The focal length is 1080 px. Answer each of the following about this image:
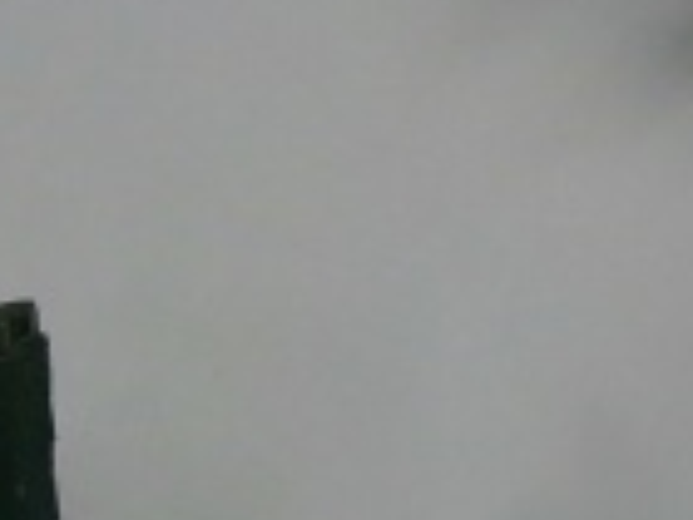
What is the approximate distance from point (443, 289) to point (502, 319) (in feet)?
0.049

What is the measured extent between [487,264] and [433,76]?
2.83 inches

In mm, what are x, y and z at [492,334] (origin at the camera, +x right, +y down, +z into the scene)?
(32, 16, 233)

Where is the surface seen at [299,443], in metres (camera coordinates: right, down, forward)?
(-0.009, 0.035, 0.206)

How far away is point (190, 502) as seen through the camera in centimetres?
19.3

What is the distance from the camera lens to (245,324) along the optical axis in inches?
8.85

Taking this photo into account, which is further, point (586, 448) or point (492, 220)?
point (492, 220)

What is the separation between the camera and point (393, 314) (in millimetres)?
233

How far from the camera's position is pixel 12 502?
3.42 inches

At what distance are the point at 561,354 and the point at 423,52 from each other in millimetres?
110

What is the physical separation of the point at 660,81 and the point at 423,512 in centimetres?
17.2

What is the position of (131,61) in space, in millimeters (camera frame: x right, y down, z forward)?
(-54, -50, 282)

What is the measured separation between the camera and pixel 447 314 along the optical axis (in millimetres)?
235

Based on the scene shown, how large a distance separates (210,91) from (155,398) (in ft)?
0.322

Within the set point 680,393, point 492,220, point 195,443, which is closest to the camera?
point 195,443

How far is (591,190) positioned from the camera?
0.274m

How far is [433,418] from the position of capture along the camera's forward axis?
0.214 m

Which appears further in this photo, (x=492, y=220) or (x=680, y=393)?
(x=492, y=220)

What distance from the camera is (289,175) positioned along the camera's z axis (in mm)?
260

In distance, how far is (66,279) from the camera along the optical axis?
227 mm

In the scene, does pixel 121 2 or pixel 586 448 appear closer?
pixel 586 448

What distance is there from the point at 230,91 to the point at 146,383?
0.096m

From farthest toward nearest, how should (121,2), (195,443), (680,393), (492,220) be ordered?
(121,2), (492,220), (680,393), (195,443)
